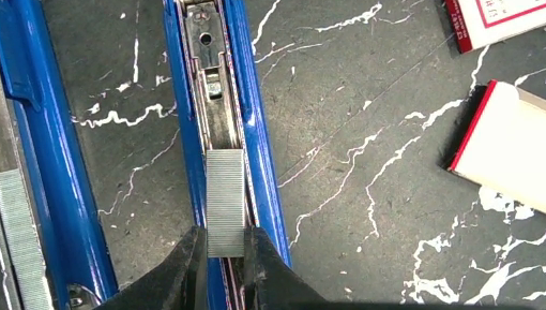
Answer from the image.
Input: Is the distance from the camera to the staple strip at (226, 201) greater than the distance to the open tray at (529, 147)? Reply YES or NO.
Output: NO
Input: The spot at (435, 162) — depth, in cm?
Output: 19.3 cm
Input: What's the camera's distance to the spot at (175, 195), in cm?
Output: 18.8 cm
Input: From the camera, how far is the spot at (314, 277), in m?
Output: 0.192 m
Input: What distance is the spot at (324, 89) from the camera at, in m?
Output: 0.190 m
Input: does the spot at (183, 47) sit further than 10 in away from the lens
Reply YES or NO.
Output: NO
